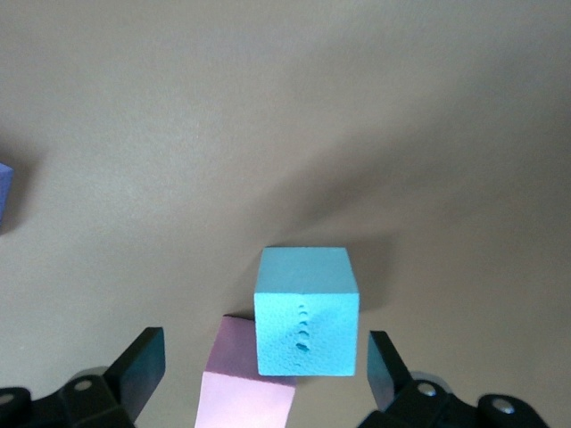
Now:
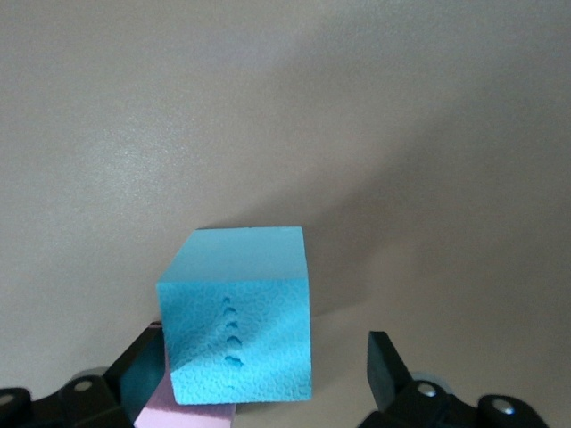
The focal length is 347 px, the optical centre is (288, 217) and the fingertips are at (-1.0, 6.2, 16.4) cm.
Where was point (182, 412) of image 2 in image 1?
[261, 380]
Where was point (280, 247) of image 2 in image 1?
[333, 266]
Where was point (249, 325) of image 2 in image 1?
[315, 323]
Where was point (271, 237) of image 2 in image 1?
[324, 256]
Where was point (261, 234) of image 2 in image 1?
[317, 253]
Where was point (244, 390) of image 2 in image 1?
[307, 367]
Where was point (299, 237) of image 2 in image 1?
[345, 258]
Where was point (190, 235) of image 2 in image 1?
[263, 252]
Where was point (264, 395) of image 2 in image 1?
[321, 371]
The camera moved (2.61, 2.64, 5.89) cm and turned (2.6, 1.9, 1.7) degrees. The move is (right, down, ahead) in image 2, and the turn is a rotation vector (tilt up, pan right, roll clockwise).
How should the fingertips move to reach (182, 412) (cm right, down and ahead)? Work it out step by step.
Match in image 1: (261, 380)
Lens distortion: small
Without the rotation = (261, 380) rotated by (-2.6, -1.9, -1.7) degrees = (254, 401)
Parallax in x = 254 - 182 = 72 px
Pixels from centre = 254 - 288 = -34 px
Depth = (focal length · move right - pixels from centre · move ahead) / parallax = (347 · 2.61 - (-34) · 5.89) / 72 = (905.67 - (-200.26)) / 72 = 1105.93 / 72 = 15.4 cm
Right of the camera = (x - centre x) · depth / focal length = (182 - 288) · 15.4 / 347 = -4.7 cm
Down from the camera = (y - centre y) · depth / focal length = (412 - 217) · 15.4 / 347 = 8.7 cm
From the fingertips = (right, down, depth) - fingertips = (-4.7, 8.7, 15.4) - (-1.0, 6.2, 16.4) = (-3.7, 2.5, -1.0) cm
Would closing now pinch that exact spot? no
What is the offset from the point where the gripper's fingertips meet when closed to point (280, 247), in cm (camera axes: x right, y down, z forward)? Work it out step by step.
Match in image 1: (333, 266)
Lens distortion: small
Without the rotation = (333, 266) rotated by (-2.6, -1.9, -1.7) degrees = (323, 281)
Parallax in x = 323 - 280 = 43 px
Pixels from centre = 323 - 288 = 35 px
Depth = (focal length · move right - pixels from centre · move ahead) / parallax = (347 · 2.61 - 35 · 5.89) / 43 = (905.67 - 206.15) / 43 = 699.52 / 43 = 16.3 cm
Right of the camera = (x - centre x) · depth / focal length = (280 - 288) · 16.3 / 347 = -0.4 cm
Down from the camera = (y - centre y) · depth / focal length = (247 - 217) · 16.3 / 347 = 1.4 cm
From the fingertips = (right, down, depth) - fingertips = (-0.4, 1.4, 16.3) - (-1.0, 6.2, 16.4) = (0.6, -4.8, -0.1) cm
Would closing now pinch that exact spot? no
